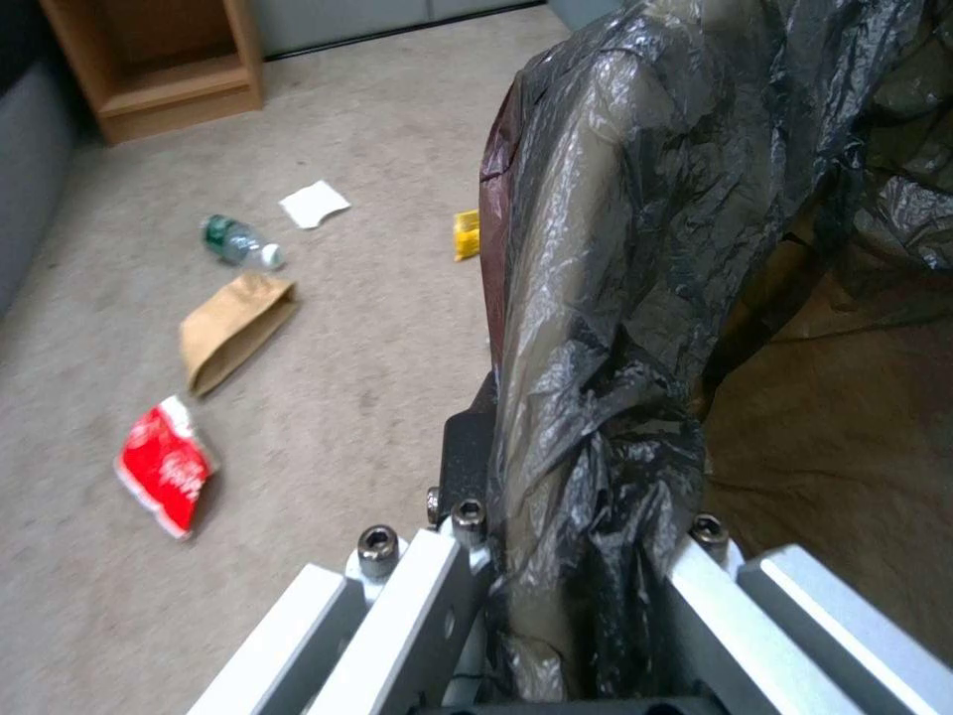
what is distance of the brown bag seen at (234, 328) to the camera The brown bag seen at (234, 328) lies at roughly 71 cm from the camera.
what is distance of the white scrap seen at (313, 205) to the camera The white scrap seen at (313, 205) lies at roughly 98 cm from the camera.
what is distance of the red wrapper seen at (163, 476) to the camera The red wrapper seen at (163, 476) lies at roughly 60 cm from the camera.
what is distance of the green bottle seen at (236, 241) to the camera The green bottle seen at (236, 241) lies at roughly 88 cm from the camera.
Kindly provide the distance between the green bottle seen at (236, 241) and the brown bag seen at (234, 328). Measured point to point, the green bottle seen at (236, 241) and the brown bag seen at (234, 328) are 23 cm apart.
